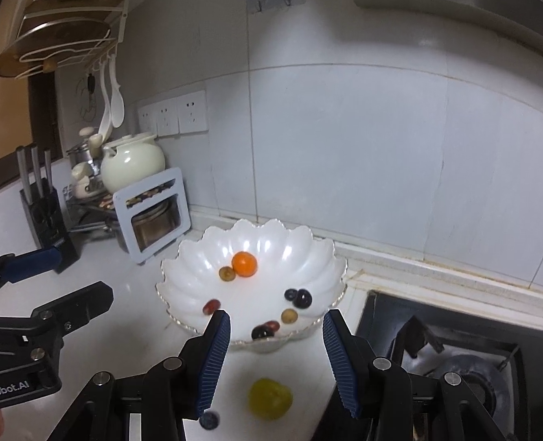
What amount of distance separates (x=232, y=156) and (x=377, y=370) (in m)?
0.480

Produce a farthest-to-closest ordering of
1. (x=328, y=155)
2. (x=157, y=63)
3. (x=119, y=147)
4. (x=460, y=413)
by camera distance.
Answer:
(x=157, y=63) → (x=119, y=147) → (x=328, y=155) → (x=460, y=413)

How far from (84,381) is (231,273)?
0.996 ft

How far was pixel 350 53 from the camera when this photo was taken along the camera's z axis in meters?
0.309

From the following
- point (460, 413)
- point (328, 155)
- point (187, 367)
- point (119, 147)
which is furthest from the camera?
point (119, 147)

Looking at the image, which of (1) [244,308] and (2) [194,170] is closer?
(1) [244,308]

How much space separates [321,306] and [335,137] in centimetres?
26.3

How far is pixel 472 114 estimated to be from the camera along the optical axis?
0.253 m

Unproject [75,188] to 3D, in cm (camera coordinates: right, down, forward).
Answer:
(-52.6, -10.4, 52.0)

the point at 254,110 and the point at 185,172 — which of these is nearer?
the point at 254,110

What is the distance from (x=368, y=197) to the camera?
1.297ft

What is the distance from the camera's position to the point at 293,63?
0.358 metres

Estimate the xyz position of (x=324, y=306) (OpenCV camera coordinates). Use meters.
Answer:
(0.073, 0.118, 0.327)

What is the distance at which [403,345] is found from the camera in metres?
0.230

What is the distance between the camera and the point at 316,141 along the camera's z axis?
0.401 meters

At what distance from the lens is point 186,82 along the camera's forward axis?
1.541ft

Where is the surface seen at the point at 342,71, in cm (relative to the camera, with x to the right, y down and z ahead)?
(10.7, -23.4, 33.0)

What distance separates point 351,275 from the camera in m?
0.430

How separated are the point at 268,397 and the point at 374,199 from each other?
33.2cm

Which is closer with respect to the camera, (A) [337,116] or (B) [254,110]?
(A) [337,116]

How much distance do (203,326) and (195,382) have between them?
0.276 m

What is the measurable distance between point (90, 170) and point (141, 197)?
173 mm

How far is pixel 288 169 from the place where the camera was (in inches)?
17.60
